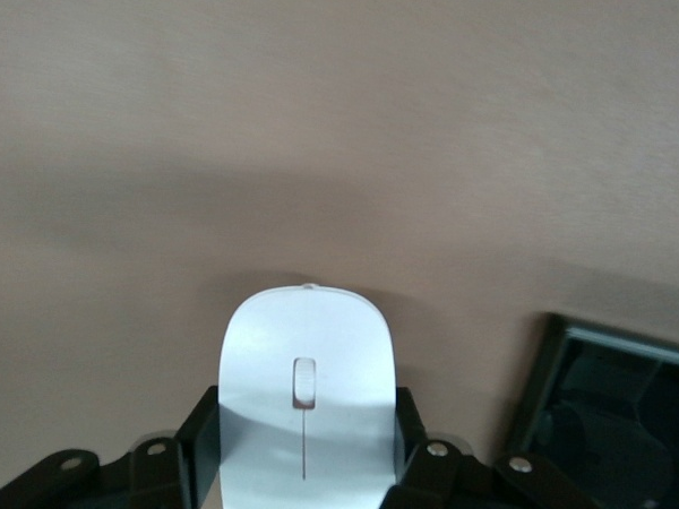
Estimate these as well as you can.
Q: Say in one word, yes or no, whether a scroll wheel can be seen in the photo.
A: Yes
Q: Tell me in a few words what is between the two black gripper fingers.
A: A white computer mouse
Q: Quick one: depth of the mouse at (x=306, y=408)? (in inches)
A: Close to 5.2 in.
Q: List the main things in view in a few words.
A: White computer mouse, black gripper fingers, dark glossy rectangular object, beige surface
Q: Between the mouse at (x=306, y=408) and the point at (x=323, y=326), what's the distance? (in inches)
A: They're about 1.0 in apart.
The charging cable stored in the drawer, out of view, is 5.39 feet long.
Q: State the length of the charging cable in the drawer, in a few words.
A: 5.39 feet
